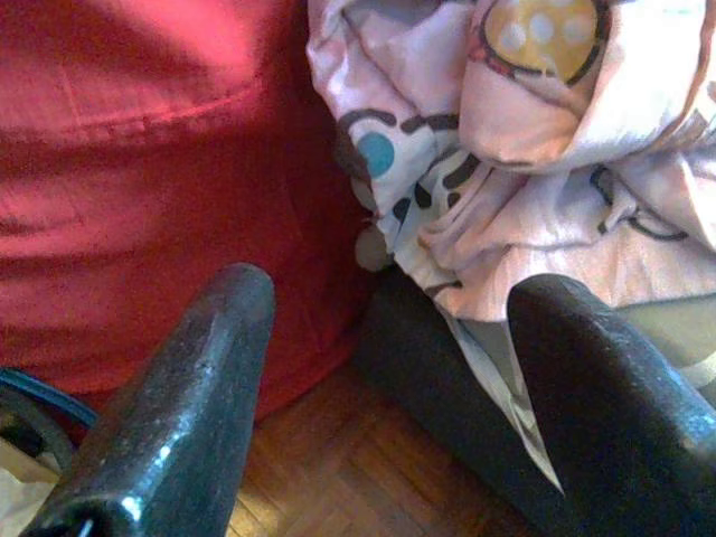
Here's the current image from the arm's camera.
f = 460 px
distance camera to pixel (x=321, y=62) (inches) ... 11.0
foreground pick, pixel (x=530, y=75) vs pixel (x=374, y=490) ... pixel (x=530, y=75)
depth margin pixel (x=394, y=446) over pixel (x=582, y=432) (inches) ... 19.8
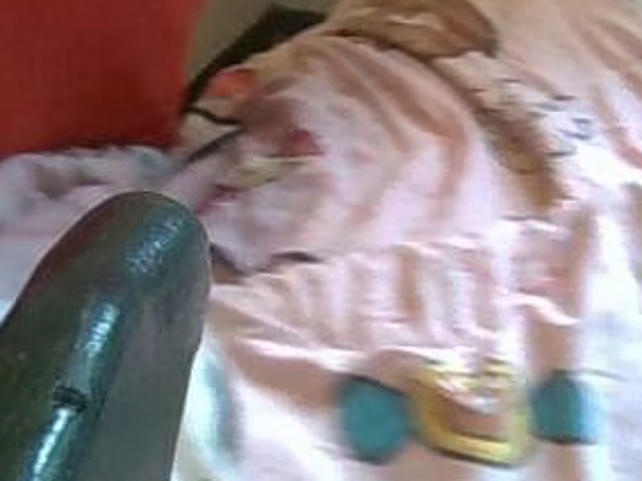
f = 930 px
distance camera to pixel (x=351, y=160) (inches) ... 27.6
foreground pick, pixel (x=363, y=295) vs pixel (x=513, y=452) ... pixel (x=513, y=452)
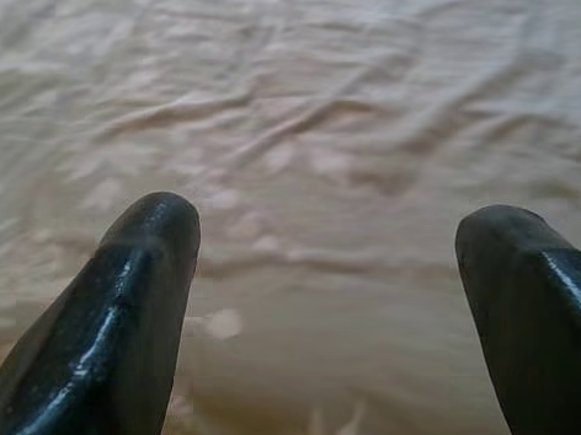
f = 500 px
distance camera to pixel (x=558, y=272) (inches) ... 2.7
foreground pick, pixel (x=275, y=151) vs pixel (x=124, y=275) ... pixel (x=124, y=275)
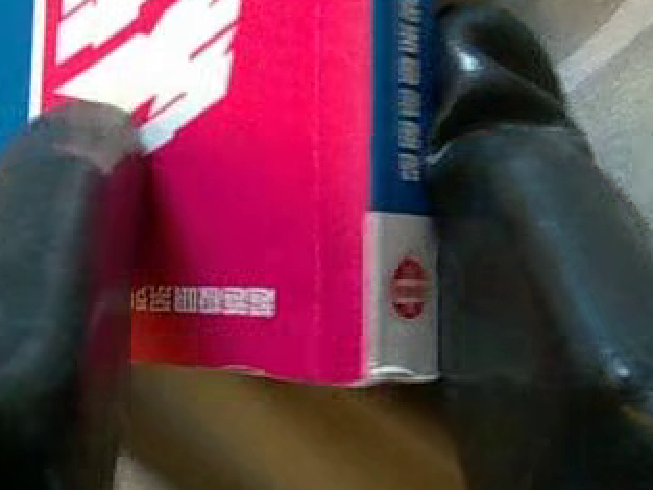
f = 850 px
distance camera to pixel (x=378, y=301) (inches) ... 3.2
